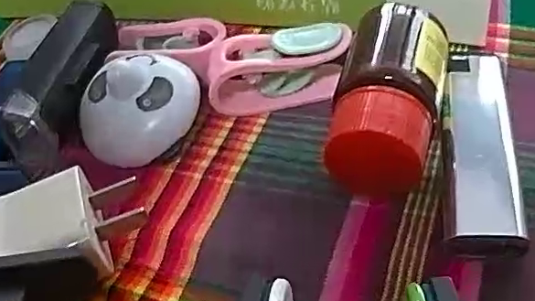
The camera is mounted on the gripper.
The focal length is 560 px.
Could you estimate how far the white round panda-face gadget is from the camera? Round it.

Roughly 17 centimetres.

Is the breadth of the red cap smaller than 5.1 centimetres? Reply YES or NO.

YES

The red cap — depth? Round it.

14 centimetres.

